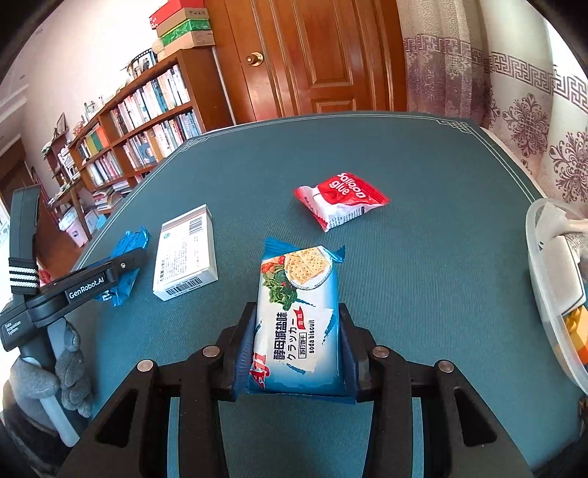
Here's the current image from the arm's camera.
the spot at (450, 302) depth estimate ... 5 in.
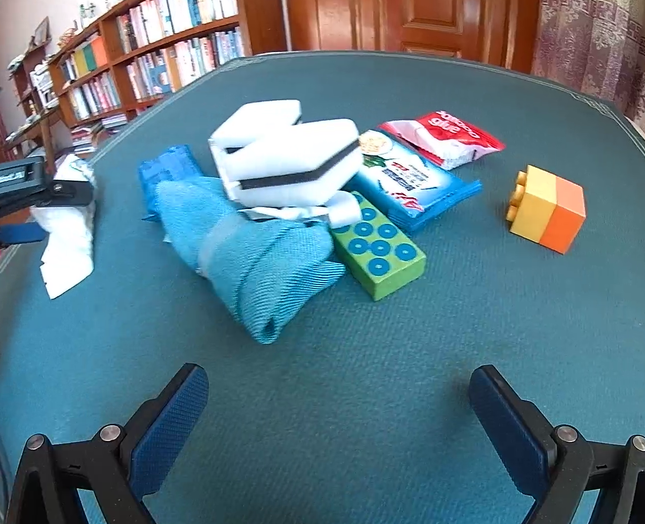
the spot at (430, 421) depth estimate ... 4 in.
